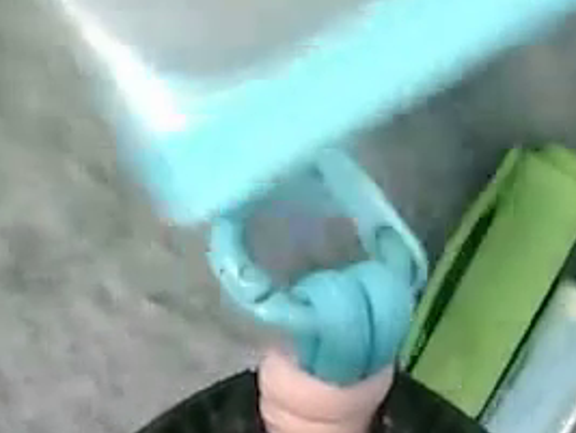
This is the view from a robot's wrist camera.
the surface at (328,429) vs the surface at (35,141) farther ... surface at (35,141)
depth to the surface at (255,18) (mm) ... 138
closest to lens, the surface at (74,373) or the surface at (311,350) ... surface at (311,350)
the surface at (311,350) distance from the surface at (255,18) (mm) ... 50
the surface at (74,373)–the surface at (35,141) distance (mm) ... 37
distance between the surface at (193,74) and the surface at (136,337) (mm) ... 42
